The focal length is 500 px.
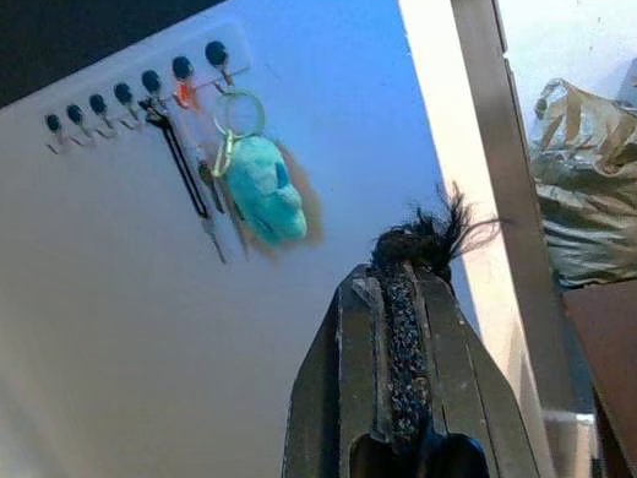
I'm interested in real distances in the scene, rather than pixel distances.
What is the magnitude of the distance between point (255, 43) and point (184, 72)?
0.070 metres

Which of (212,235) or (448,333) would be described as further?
(212,235)

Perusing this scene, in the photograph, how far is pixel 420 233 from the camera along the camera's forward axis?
120mm

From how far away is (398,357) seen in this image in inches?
3.08

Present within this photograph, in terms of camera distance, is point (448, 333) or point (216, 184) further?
point (216, 184)

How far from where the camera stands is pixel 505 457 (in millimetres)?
68

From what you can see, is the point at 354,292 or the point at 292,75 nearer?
the point at 354,292

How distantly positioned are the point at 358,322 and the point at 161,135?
38.1 centimetres

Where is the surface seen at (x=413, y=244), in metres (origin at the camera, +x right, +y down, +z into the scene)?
(0.022, 0.001, 0.112)

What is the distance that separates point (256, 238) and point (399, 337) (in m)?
0.343

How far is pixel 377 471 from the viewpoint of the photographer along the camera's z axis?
0.236 ft

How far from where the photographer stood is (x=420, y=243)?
113 mm

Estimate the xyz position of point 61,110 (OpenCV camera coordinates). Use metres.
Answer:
(-0.238, -0.119, 0.461)

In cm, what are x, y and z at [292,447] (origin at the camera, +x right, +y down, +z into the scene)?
(-0.4, 2.8, 6.9)

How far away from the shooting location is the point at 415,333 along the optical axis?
0.267 feet

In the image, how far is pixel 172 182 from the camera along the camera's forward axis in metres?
0.440

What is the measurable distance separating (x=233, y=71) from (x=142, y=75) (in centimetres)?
8.9

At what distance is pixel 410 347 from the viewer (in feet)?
0.261

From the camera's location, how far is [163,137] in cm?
42.3
